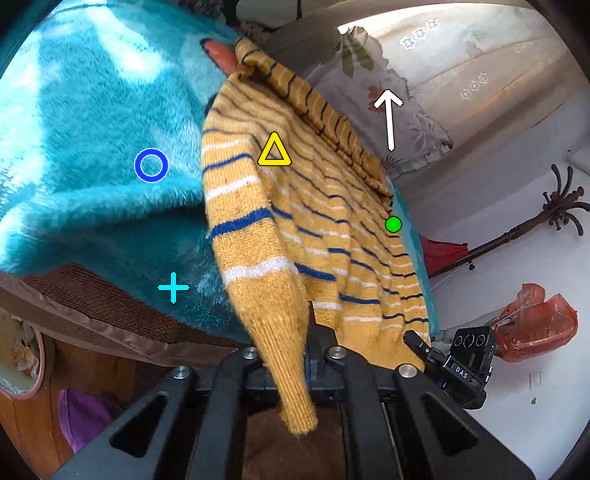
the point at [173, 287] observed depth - 11.5 centimeters.
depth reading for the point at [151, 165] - 10.9 centimeters.
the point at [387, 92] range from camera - 42.8 centimeters.
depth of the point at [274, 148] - 16.8 centimeters.
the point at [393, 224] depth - 43.1 centimeters.
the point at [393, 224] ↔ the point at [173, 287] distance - 42.3 centimeters.
